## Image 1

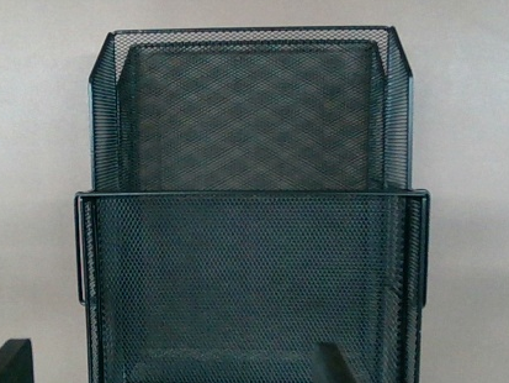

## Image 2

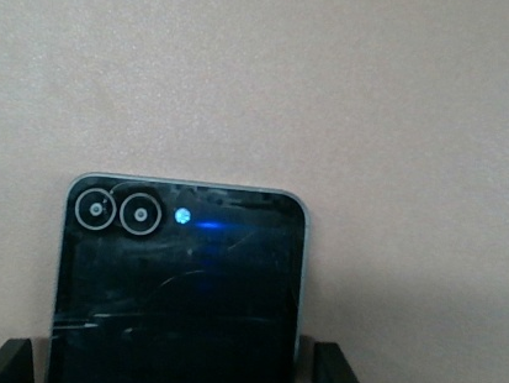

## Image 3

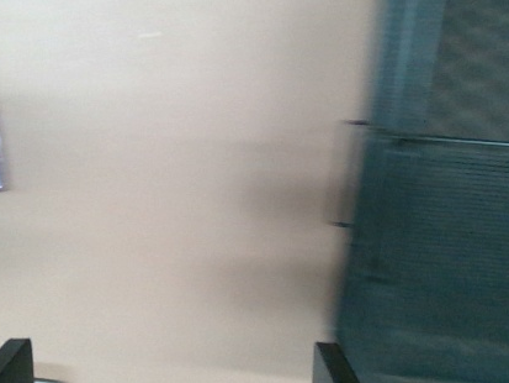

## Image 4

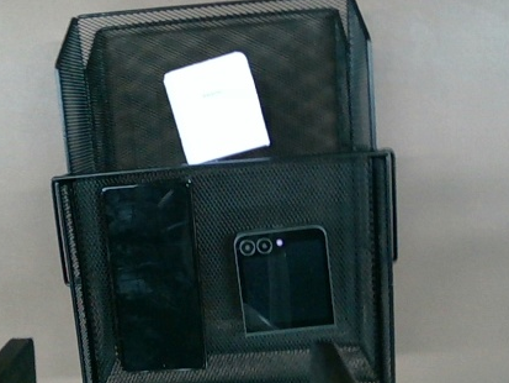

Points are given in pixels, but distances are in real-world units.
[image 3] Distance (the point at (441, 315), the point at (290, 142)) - 20.0cm
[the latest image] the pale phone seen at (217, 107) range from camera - 41.0cm
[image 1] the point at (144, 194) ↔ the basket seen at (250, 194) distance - 7.6cm
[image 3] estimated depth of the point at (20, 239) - 42.8cm
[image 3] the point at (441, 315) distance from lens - 43.2cm
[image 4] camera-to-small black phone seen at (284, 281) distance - 37.6cm
